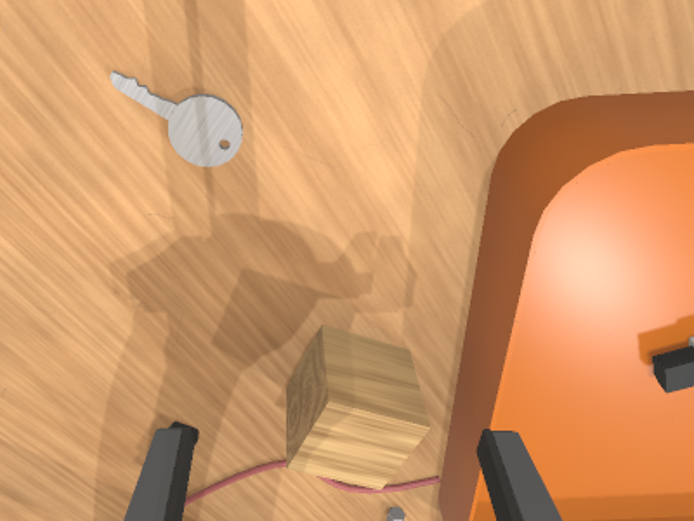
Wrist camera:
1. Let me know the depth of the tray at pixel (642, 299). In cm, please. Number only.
26.2
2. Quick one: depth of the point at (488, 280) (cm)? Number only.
23.2
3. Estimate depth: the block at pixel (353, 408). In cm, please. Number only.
22.4
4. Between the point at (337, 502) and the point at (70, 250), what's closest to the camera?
point at (70, 250)
